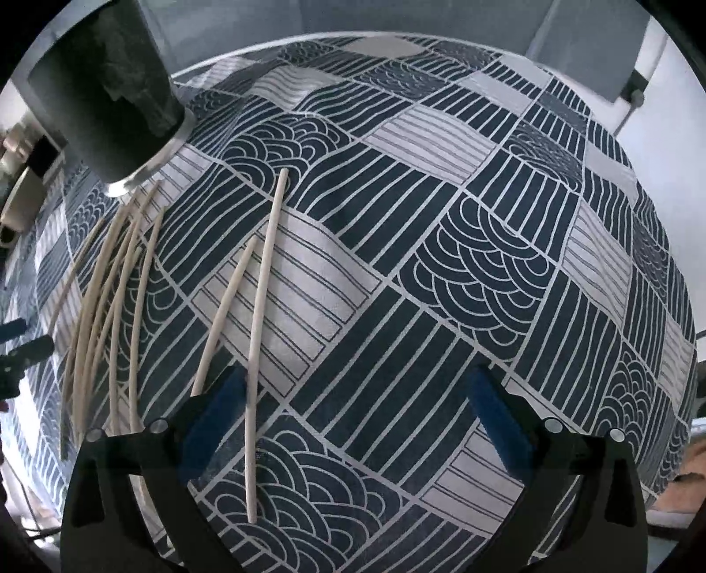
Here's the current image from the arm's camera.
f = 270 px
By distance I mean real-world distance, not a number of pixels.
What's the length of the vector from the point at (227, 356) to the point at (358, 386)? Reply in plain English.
~6.3 centimeters
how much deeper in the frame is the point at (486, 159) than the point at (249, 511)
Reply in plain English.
Depth difference is 6.5 centimeters.
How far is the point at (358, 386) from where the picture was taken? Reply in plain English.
11.1 centimeters from the camera.
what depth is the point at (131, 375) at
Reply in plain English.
Roughly 11.1 centimeters from the viewpoint.
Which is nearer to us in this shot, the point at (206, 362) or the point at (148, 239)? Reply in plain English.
That would be the point at (206, 362).
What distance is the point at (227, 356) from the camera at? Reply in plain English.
Maybe 11.6 centimeters.
